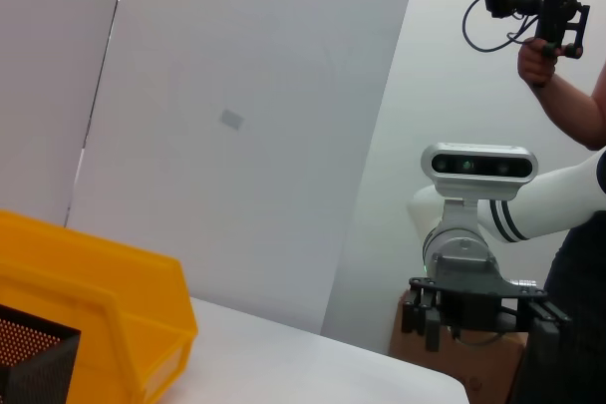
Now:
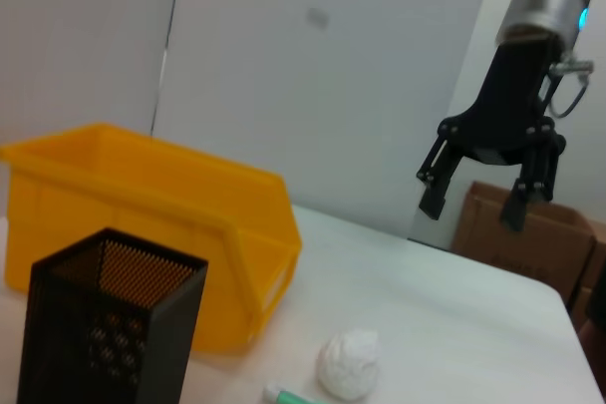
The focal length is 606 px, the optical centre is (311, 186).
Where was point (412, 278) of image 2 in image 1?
[316, 370]
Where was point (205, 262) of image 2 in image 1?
[77, 332]
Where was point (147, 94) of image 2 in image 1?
[61, 190]
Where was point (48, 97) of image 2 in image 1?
out of view
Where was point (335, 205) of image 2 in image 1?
[248, 301]
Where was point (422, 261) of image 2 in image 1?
[329, 354]
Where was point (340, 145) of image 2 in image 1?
[253, 240]
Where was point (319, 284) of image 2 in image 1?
[219, 375]
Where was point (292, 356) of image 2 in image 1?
out of view
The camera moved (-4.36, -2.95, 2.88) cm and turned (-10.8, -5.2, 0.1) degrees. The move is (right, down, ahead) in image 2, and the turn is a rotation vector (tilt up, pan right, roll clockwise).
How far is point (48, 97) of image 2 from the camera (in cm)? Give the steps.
Same point in image 1: out of view, so can't triangulate
Estimated depth ≈ 76.7 cm
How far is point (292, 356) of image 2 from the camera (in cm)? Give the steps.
Same point in image 1: out of view, so can't triangulate
Estimated depth ≈ 49.0 cm
